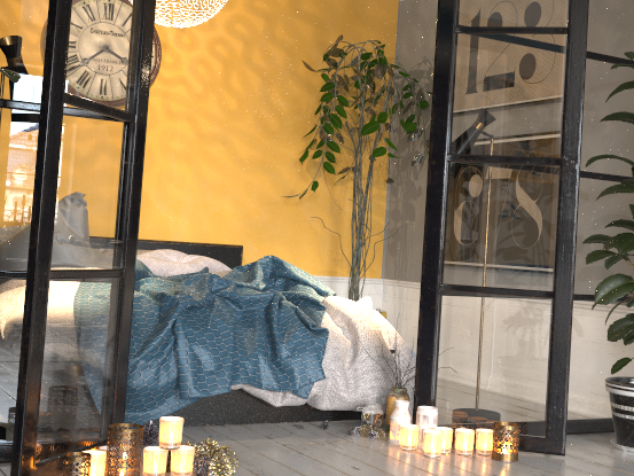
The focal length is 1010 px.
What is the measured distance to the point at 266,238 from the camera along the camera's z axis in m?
6.89

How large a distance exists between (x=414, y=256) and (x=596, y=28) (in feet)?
8.49

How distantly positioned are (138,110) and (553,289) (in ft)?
5.96

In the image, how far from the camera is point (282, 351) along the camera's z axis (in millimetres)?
4444

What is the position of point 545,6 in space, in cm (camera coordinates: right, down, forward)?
(96, -98, 420)

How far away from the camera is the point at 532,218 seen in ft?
13.7

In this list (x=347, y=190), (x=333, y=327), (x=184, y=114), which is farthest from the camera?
(x=347, y=190)

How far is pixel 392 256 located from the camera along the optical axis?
7.22m

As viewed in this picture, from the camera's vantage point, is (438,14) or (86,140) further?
(438,14)

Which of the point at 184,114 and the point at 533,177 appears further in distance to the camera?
the point at 184,114

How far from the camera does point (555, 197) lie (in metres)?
4.16

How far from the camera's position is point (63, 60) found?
318 centimetres

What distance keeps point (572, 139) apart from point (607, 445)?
1390mm

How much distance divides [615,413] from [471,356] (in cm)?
71

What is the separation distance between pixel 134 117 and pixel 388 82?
3406 mm

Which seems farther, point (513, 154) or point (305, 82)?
point (305, 82)

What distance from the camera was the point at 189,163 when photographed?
261 inches

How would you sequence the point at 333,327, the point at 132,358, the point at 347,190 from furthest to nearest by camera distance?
the point at 347,190 > the point at 333,327 > the point at 132,358

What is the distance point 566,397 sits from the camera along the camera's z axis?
4115 millimetres

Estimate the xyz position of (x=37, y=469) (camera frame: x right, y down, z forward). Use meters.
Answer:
(-0.85, 0.71, 3.21)

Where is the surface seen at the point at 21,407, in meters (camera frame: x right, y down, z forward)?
(-0.88, 0.50, 3.12)

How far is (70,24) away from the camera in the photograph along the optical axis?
10.6ft

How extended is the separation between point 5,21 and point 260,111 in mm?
3404
